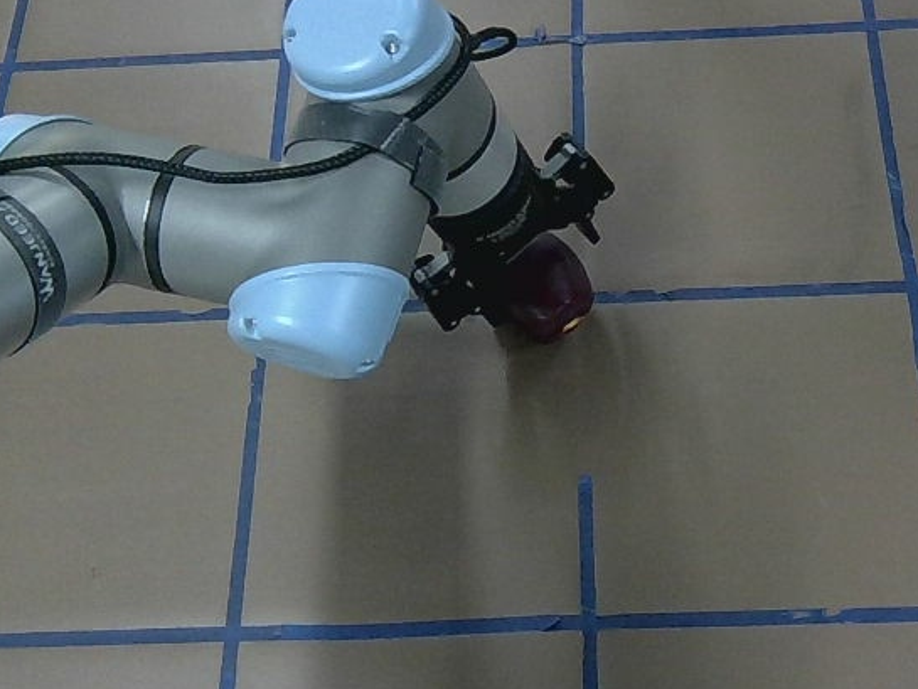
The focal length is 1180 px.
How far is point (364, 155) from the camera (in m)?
0.547
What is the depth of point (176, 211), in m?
0.548
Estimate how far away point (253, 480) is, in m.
0.840
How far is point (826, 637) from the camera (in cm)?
77.3
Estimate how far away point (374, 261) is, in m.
0.541
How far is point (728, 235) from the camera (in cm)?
90.0
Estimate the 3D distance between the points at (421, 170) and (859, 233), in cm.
44.6
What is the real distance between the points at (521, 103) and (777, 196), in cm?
22.0
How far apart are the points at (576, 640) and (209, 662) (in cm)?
24.6
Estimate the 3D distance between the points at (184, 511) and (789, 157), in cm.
52.5
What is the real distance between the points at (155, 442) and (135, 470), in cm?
2.6
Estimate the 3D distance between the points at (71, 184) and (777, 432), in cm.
50.3
